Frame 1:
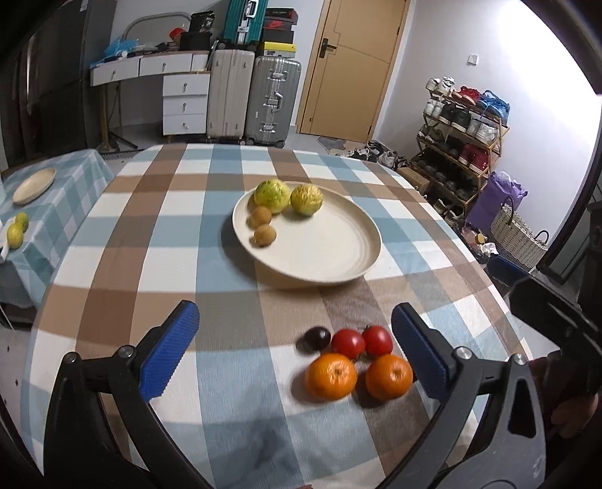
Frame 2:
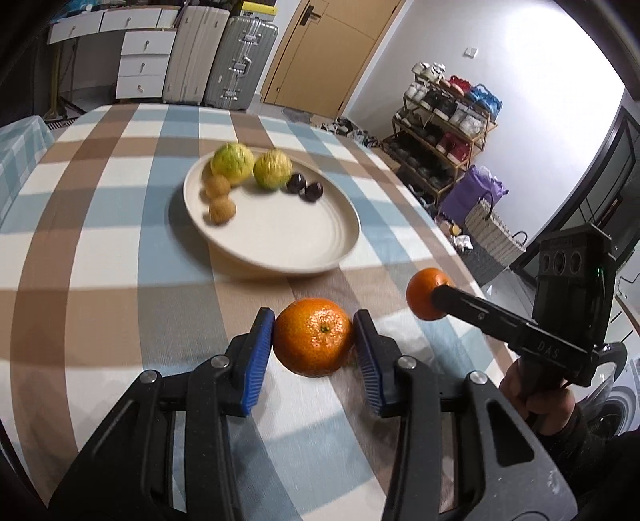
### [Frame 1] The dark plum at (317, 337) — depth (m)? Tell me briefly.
About 0.210m.

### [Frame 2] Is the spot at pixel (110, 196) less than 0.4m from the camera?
Yes

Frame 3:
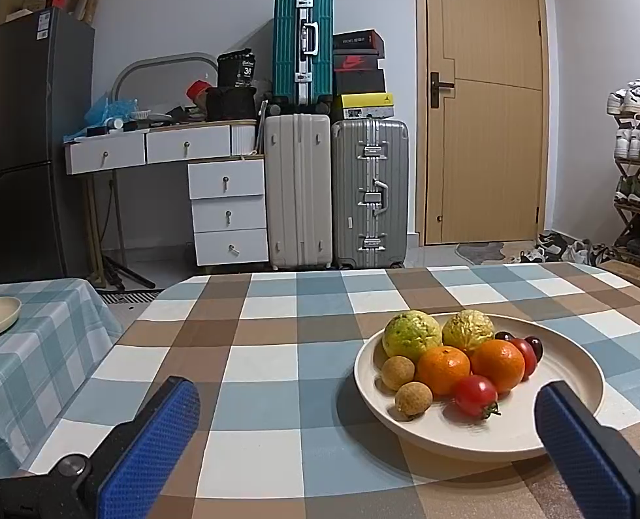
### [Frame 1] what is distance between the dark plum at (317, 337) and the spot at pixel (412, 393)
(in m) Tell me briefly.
approx 0.132m

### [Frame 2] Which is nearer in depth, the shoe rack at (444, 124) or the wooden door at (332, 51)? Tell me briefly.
The shoe rack.

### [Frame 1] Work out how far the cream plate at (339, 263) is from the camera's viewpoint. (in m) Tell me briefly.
That's 0.316m.

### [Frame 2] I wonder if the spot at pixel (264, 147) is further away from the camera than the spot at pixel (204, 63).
No

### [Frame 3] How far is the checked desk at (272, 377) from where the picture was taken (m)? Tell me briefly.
Around 0.377m.

